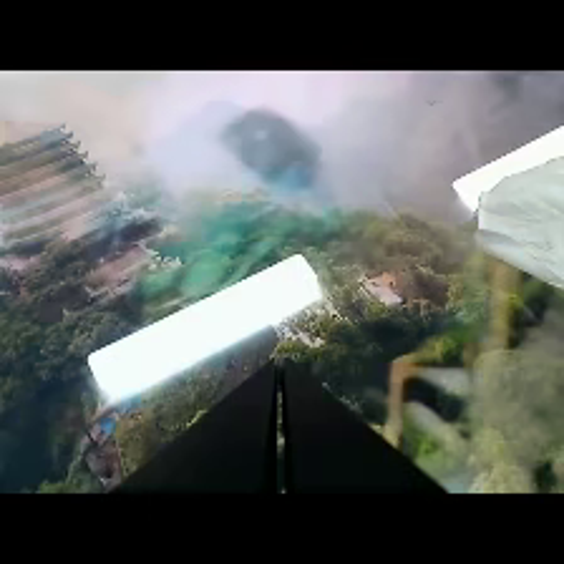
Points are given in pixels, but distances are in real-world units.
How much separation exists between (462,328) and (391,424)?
4.78 inches

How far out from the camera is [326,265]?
1.885 feet

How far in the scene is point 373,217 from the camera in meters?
0.610

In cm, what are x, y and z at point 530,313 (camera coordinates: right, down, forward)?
(25.5, 2.0, 57.7)

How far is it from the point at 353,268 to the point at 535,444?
0.219 m

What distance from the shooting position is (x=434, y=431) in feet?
1.654

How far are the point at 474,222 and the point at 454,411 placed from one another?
0.213 m

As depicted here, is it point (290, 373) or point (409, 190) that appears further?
point (409, 190)

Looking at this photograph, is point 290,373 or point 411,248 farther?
point 411,248

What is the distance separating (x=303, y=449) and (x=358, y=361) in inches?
15.96

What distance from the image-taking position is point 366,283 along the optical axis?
1.869 ft

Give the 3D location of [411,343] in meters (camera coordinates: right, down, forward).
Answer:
(0.133, 0.046, 0.542)

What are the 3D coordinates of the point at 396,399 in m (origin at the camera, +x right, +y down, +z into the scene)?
(0.114, 0.091, 0.514)

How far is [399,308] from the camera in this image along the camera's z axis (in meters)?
0.560

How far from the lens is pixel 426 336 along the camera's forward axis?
548 mm

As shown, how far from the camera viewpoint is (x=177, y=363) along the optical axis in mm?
505

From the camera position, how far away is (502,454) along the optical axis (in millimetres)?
504

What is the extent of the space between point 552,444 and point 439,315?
144 mm

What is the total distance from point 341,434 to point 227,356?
1.284ft

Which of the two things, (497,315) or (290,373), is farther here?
(497,315)

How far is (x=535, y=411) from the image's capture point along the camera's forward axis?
1.731 feet
